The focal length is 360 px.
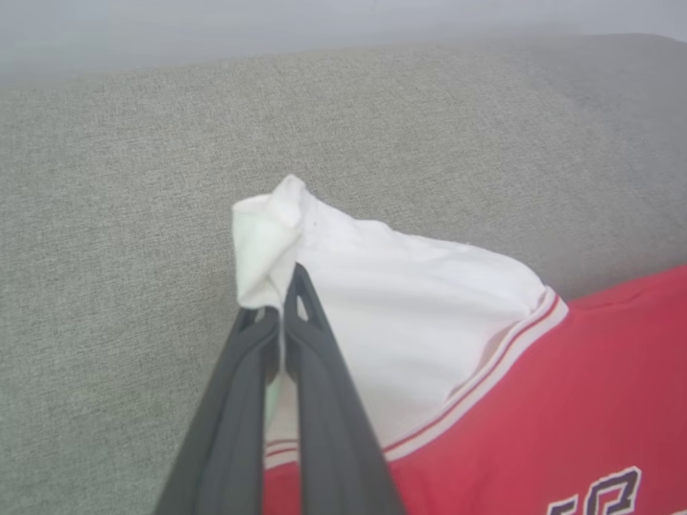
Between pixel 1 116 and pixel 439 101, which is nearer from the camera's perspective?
pixel 1 116

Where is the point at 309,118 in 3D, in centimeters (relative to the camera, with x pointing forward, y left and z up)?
(25.7, 2.5, 10.0)

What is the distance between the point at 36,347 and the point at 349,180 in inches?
7.76

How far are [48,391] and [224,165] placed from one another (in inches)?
6.07

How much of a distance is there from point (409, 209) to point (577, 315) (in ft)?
0.39

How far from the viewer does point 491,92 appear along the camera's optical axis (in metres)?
0.32

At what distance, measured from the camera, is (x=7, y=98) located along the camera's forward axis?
20.7cm

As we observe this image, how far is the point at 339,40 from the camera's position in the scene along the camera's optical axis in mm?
445

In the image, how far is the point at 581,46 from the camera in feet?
1.31

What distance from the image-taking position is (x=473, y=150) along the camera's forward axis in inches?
11.12

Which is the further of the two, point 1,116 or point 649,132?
point 649,132

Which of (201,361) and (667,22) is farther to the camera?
(667,22)

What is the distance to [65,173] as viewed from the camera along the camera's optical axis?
19.3 cm

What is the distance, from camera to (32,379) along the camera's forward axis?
0.15 m

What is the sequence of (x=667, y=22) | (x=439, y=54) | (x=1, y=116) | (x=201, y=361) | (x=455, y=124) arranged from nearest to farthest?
(x=201, y=361), (x=1, y=116), (x=455, y=124), (x=439, y=54), (x=667, y=22)

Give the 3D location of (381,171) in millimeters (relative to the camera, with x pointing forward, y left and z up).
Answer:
(250, -25, 59)

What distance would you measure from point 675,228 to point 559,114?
0.13 m

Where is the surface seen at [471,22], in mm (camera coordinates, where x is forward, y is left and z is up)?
(507, -175, 325)

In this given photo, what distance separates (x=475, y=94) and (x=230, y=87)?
203 millimetres

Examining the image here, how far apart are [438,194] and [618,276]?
0.14 metres

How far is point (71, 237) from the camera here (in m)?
0.18

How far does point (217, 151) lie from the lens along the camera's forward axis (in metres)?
0.23

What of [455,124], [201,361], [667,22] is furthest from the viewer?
[667,22]
